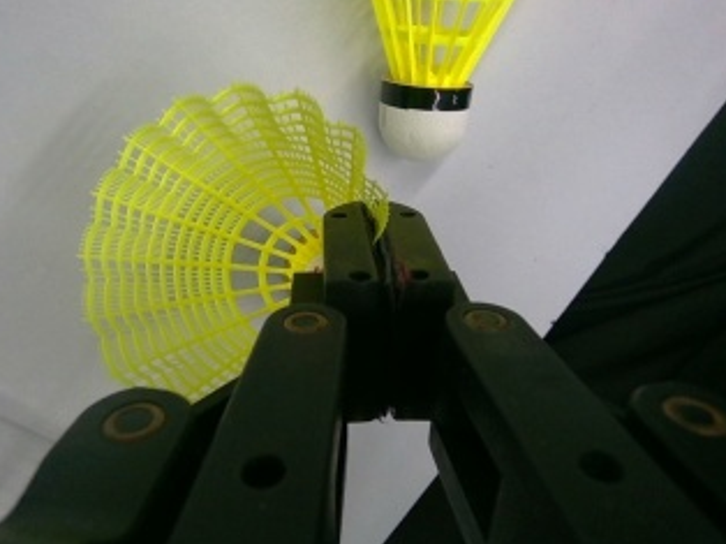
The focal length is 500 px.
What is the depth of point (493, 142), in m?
0.178
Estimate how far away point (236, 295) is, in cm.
15.1
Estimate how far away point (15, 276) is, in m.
0.136
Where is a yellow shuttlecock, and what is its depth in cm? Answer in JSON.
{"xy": [225, 184], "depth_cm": 14.2}
